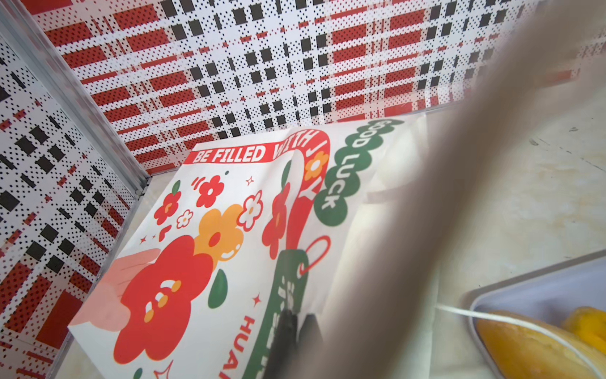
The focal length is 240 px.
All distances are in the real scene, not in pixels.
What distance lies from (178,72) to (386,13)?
41.0 centimetres

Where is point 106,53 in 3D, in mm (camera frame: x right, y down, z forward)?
(-351, -227, 417)

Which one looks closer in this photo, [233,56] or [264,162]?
[264,162]

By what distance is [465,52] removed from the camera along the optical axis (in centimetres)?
53.0

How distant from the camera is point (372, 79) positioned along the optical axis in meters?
0.542

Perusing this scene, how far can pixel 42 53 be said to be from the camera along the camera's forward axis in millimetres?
378

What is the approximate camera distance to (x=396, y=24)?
47.4cm

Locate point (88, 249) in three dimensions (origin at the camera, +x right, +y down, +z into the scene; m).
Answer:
(-0.391, 0.102, 0.430)

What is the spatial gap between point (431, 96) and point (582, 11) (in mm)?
255

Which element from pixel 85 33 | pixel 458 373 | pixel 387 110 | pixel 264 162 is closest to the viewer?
pixel 264 162

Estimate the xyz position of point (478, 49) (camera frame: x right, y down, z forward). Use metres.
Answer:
(0.378, -0.283, 0.529)

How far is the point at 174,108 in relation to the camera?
501mm

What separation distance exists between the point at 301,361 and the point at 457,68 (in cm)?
66.7

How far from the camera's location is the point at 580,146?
1.332 ft

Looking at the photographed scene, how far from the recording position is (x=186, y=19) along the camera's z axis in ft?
1.345

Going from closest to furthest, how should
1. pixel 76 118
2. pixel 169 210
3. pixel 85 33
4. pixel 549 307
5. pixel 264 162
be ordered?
pixel 264 162, pixel 169 210, pixel 549 307, pixel 85 33, pixel 76 118

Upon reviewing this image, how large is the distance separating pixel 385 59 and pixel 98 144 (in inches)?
24.32

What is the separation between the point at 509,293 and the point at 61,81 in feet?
2.333

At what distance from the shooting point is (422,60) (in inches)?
20.96

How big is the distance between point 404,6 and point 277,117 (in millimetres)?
317

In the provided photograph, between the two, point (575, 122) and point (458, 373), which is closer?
point (458, 373)

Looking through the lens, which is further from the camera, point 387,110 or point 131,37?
point 387,110

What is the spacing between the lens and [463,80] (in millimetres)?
577
